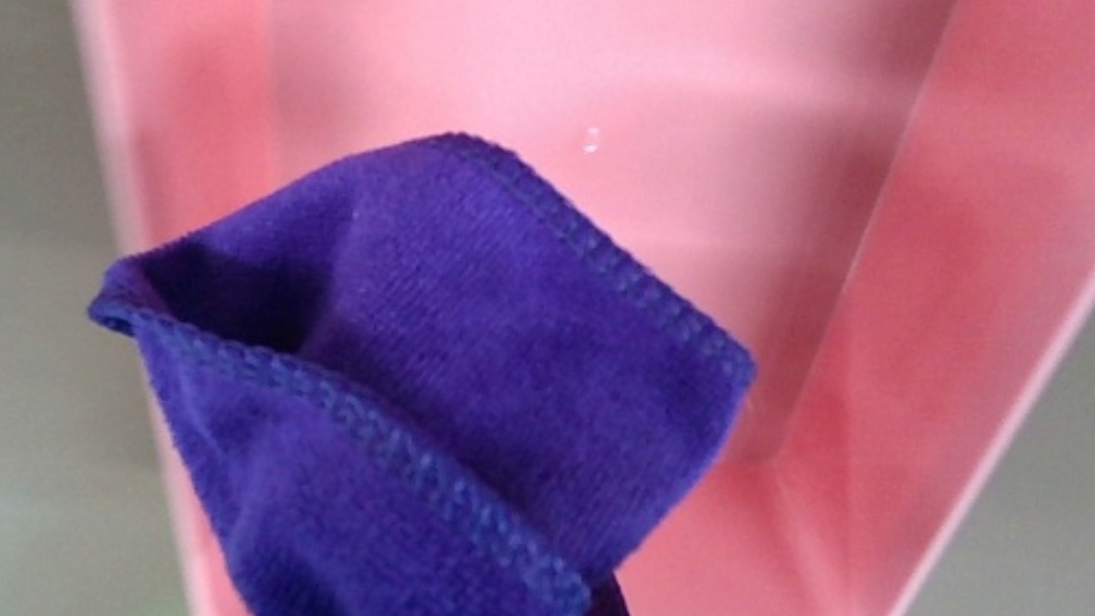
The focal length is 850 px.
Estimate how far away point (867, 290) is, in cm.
31.2
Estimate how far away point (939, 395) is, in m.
0.263
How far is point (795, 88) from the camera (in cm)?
28.0
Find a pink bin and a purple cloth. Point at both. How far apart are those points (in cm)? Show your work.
Pink bin: at (841, 40), depth ≈ 27.1 cm
Purple cloth: at (438, 403), depth ≈ 11.3 cm
Gap across the image ≈ 15.5 cm
Depth gap = 27.1 - 11.3 = 15.8 cm
Straight-line distance = √(gap across the image² + depth gap²) = √(15.5² + 15.8²) = 22.1 cm
